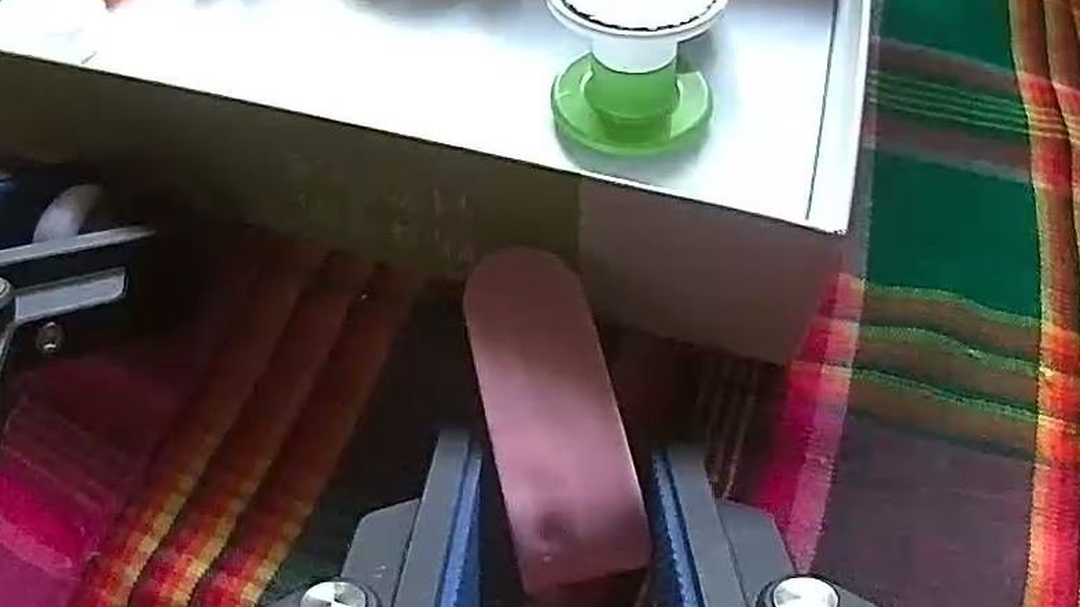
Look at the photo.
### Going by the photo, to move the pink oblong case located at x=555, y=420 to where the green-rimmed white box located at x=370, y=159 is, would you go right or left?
Left

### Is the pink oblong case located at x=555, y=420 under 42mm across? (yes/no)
Yes

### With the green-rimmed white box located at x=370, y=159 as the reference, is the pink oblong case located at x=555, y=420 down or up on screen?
Down

